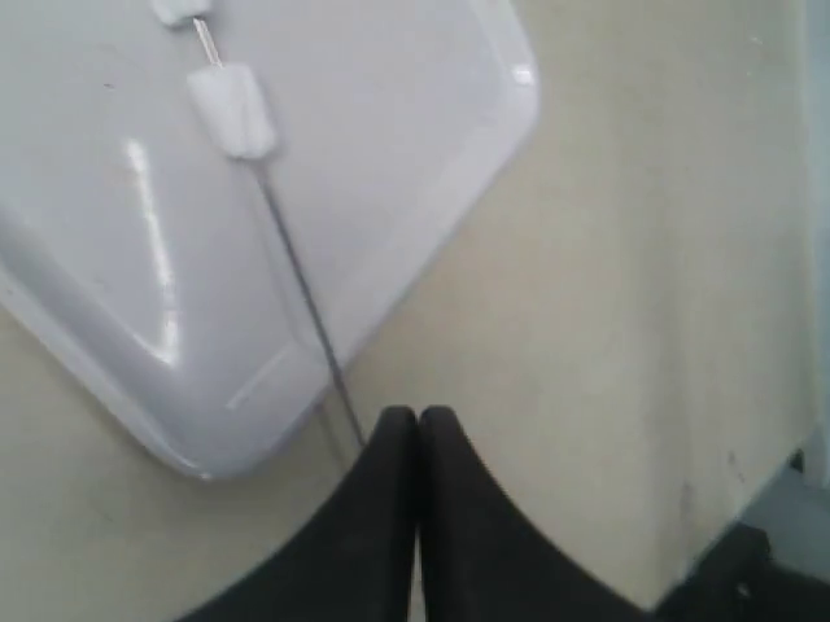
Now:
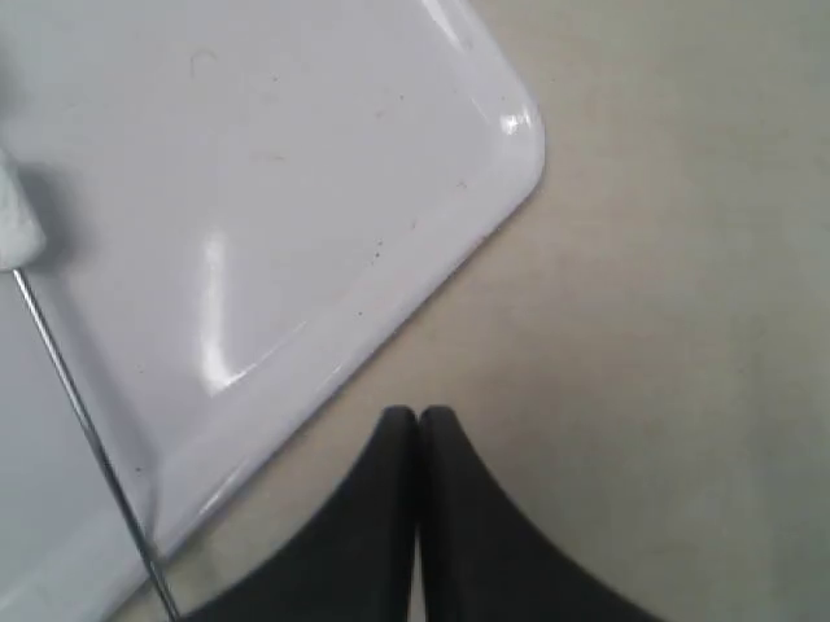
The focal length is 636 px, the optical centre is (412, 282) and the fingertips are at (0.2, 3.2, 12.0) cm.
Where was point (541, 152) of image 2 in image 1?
[538, 104]
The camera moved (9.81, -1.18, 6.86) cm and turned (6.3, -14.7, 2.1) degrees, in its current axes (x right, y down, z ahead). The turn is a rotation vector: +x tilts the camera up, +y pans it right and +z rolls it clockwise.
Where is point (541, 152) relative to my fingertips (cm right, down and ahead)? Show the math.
Same point in image 1: (538, 104)
Lens distortion: small
Corrected for the turn = (538, 104) rotated by (-6.3, 14.7, -2.1) degrees = (709, 158)
Shift in x = 709 - 541 = 168 px
Pixels from centre = 709 - 412 = 297 px
Depth = (focal length * move right - pixels from centre * move ahead) / shift = (636 * 9.81 - 297 * 6.86) / 168 = (6239.16 - 2037.42) / 168 = 4201.74 / 168 = 25.0 cm
Right of the camera = (x - centre x) * depth / focal length = (541 - 412) * 25.0 / 636 = 5.1 cm
Down from the camera = (y - centre y) * depth / focal length = (152 - 282) * 25.0 / 636 = -5.1 cm
From the fingertips = (right, down, depth) - fingertips = (5.1, -5.1, 25.0) - (0.2, 3.2, 12.0) = (4.9, -8.3, 13.0) cm
Is that point where the fingertips would close? no
